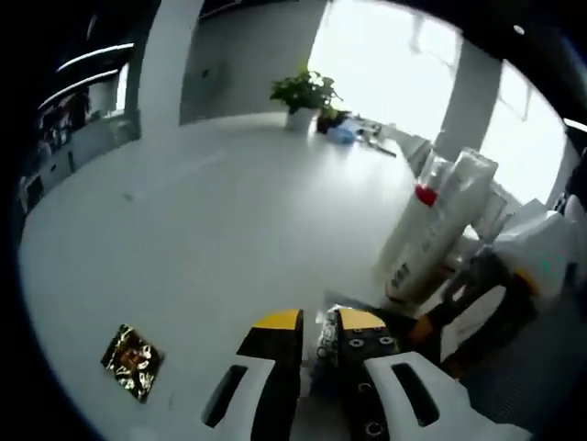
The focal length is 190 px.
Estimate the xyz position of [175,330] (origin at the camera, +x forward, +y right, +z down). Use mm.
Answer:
(130, -128, 97)

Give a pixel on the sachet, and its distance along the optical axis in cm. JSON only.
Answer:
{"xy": [326, 338], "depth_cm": 16.2}

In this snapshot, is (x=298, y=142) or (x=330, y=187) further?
(x=298, y=142)

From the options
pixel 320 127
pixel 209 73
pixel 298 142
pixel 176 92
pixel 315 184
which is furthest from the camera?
pixel 209 73

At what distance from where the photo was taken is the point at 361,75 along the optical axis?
1.650 meters

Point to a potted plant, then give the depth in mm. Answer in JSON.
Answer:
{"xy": [307, 92], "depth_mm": 782}

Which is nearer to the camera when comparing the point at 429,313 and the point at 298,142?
the point at 429,313

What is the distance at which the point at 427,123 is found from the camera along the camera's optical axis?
1720mm

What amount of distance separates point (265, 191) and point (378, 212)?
224 millimetres

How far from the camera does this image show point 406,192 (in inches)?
20.43

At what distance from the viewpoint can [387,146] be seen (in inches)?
44.03

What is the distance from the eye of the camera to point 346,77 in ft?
5.602

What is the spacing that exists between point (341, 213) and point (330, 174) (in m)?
0.181

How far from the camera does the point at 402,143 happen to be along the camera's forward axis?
1.919 metres

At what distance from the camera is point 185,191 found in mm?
303

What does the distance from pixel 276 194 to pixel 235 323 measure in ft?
0.811

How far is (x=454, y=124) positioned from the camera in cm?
157.6

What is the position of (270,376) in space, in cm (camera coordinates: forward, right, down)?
(5.6, -1.6, 5.6)

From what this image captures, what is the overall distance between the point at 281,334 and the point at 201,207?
0.269m
